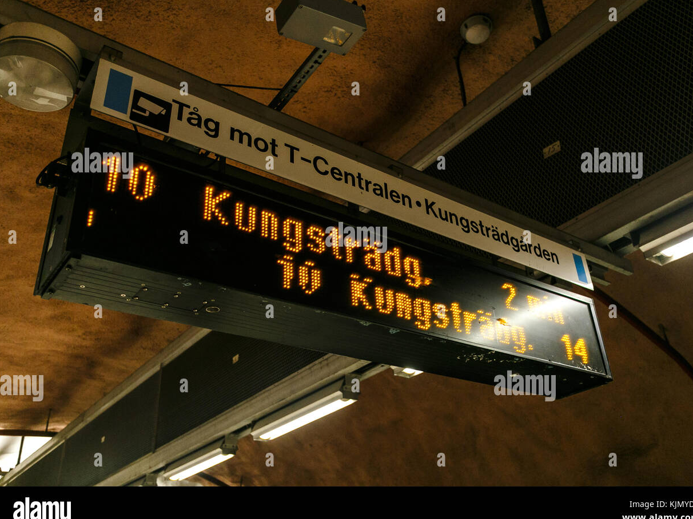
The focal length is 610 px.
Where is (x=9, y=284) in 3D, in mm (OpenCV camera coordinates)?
(-3636, 272, 6662)

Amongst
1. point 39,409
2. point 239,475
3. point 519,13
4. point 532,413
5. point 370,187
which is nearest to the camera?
point 370,187

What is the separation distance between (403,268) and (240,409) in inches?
143

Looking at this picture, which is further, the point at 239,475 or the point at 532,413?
the point at 239,475

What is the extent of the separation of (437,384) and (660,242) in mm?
5471

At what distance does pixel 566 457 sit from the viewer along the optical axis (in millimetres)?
7981

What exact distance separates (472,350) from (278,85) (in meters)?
2.70

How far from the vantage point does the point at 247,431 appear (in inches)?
240

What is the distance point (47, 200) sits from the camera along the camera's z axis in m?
5.52

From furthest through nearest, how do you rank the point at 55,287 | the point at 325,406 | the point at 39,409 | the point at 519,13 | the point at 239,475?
the point at 239,475 > the point at 39,409 > the point at 325,406 > the point at 519,13 > the point at 55,287

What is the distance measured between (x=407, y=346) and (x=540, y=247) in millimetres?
1051

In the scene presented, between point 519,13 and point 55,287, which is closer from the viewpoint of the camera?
point 55,287

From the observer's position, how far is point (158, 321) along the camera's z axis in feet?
24.5

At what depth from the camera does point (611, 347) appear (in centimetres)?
726

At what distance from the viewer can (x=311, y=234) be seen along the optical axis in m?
2.68

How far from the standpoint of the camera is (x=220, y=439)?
635 centimetres

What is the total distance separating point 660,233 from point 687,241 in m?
0.15

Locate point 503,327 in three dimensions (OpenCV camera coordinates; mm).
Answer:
(790, 342, 3065)

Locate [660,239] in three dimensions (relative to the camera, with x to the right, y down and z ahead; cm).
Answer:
(181, -12, 351)

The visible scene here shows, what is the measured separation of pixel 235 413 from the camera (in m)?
6.03

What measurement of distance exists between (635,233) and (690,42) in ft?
3.61

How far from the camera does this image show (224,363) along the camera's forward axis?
6380 millimetres

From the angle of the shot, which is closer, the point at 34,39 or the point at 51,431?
the point at 34,39
